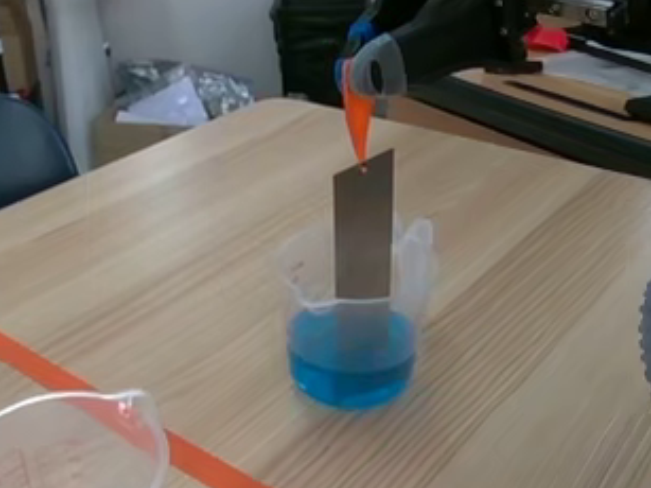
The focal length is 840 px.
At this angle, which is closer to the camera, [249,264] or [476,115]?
[249,264]

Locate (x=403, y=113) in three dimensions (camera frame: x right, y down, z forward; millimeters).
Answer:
(96, -163, 1079)

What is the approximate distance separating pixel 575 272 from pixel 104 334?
0.35 m

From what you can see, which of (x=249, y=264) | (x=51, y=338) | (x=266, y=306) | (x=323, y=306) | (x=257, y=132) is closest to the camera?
(x=323, y=306)

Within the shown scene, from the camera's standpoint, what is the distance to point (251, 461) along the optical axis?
1.481 feet

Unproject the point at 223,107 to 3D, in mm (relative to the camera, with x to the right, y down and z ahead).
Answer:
(-291, -386, 2373)

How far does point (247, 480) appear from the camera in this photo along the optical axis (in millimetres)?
437

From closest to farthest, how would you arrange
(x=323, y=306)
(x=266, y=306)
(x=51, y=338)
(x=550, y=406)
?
1. (x=323, y=306)
2. (x=550, y=406)
3. (x=51, y=338)
4. (x=266, y=306)

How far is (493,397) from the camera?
0.51m

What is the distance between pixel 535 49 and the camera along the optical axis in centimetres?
114.6

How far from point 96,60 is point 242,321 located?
6.915ft

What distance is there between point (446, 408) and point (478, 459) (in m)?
0.05

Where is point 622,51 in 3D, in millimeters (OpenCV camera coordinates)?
(381, -248, 1145)

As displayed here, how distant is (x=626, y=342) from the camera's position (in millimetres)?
564

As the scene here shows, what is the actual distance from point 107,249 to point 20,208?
125 mm

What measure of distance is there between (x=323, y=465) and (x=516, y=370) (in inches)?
5.96

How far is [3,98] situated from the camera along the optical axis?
31.52 inches

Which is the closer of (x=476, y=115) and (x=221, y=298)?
(x=221, y=298)

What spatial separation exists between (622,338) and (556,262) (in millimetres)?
107

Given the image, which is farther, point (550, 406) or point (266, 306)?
point (266, 306)

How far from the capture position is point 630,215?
0.74 m

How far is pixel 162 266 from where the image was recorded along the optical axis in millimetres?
645

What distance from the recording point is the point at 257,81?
2.81 metres
